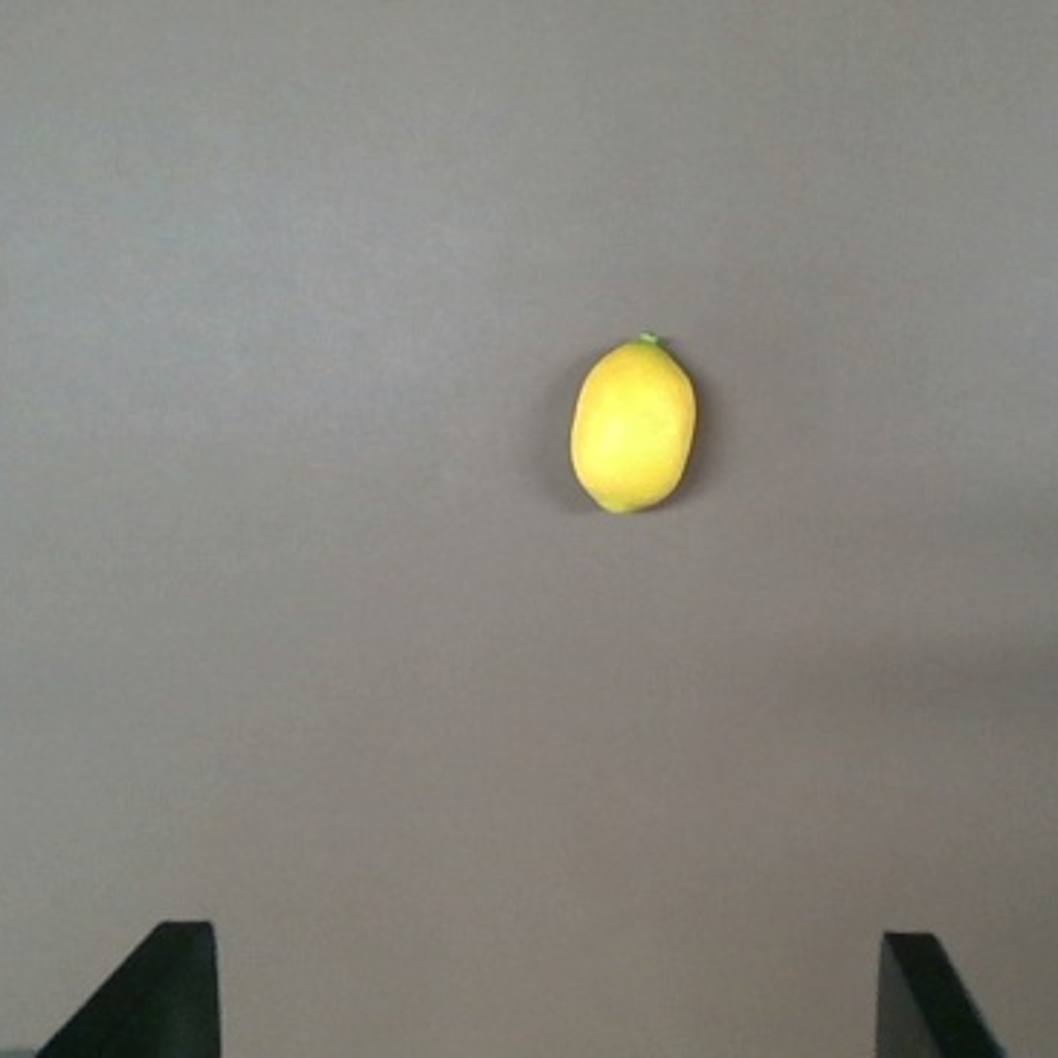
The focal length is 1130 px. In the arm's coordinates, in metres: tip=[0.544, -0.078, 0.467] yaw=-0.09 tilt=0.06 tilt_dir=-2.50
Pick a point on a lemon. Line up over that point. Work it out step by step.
Lemon: pixel (633, 418)
Spot straight below the gripper: (639, 567)
Gap right in the image ≈ 0.001 m
Gap up in the image ≈ 0.083 m
Image right, in the arm's axes = (cos(yaw), sin(yaw)) = (cos(-0.09), sin(-0.09)) = (0.996, -0.090)
Image up, in the arm's axes = (-sin(yaw), cos(yaw)) = (0.090, 0.996)
Move = gap right × image right + gap up × image up = 0.001 × (0.996, -0.090) + 0.083 × (0.090, 0.996) = (0.008, 0.083) m
New position = tip + move = (0.544, -0.078) + (0.008, 0.083) = (0.552, 0.005) m
Distance to move = √(0.008² + 0.083²) = 0.083 m
Lined up before moving (within 0.02 m)? 0.083 ≥ 0.02, so no
